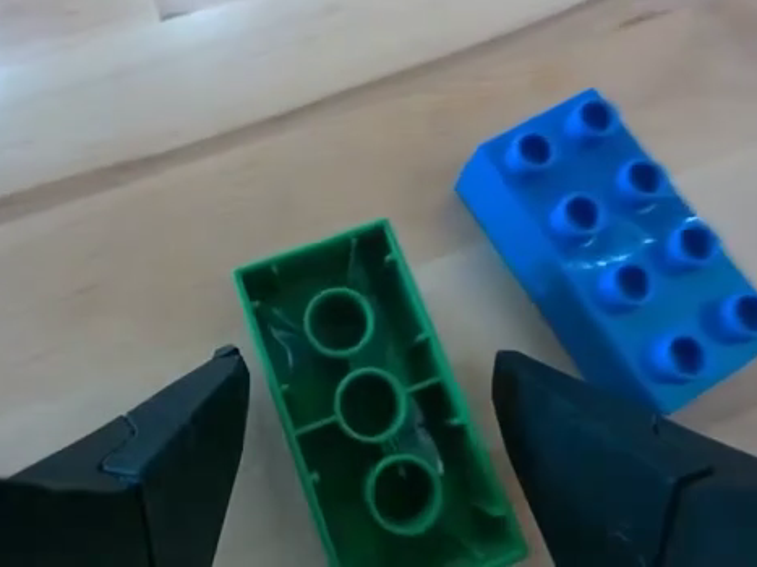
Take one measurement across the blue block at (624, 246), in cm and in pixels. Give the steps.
Actual span ≈ 3.6 cm
Edge pixels: (542, 313), (683, 199)
Span in the image = sqrt((683 - 542)^2 + (313 - 199)^2) = 181 px
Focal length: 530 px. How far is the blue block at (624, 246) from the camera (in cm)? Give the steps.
Distance from the camera = focal length * actual span / span in the image = 530 * 3.6 / 181 = 10.5 cm
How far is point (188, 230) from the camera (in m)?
0.12
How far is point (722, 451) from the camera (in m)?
0.07
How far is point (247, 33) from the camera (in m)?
0.14
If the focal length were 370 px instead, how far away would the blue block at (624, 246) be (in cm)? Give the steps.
Distance from the camera = focal length * actual span / span in the image = 370 * 3.6 / 181 = 7.4 cm
